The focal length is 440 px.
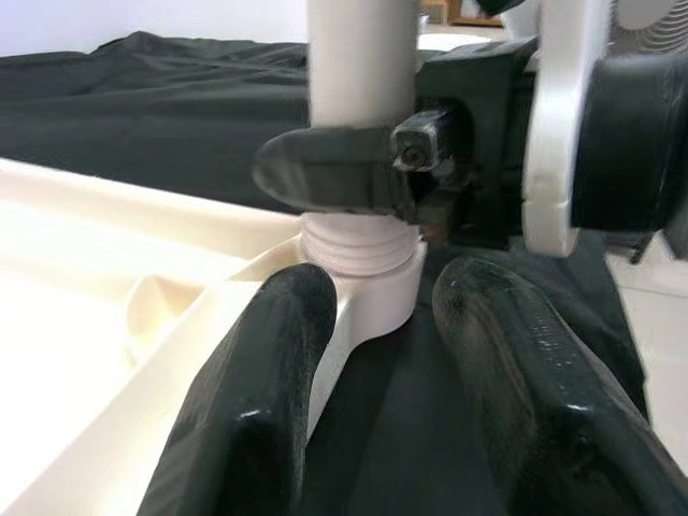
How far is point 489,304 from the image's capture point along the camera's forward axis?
74 millimetres

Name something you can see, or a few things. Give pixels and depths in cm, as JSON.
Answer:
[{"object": "corner socket", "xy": [371, 289], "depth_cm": 17.8}]

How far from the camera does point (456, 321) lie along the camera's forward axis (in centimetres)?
8.5

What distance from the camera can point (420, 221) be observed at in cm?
12.3

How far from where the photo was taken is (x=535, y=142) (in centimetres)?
9.8

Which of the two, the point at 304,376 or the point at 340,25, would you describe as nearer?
the point at 304,376

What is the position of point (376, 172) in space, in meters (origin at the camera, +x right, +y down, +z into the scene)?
(0.009, -0.024, 0.123)

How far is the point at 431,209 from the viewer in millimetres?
118

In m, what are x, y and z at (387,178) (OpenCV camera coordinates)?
(0.012, -0.022, 0.123)

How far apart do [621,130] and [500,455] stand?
2.91 inches

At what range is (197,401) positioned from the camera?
0.198 feet

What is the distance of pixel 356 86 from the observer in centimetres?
13.5

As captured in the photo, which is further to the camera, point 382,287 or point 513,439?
point 382,287

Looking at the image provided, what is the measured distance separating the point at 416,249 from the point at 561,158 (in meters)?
0.09

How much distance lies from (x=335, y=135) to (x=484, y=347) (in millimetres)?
81

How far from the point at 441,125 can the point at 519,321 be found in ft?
0.19

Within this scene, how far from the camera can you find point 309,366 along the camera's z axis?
0.244ft
